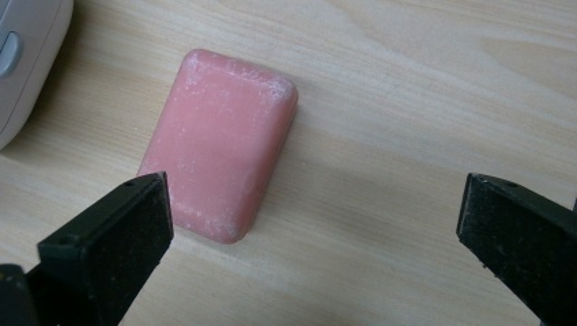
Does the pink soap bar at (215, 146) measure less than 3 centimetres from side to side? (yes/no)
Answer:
No
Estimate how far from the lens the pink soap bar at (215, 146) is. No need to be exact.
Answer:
5 inches
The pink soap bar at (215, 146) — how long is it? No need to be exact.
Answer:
3 inches
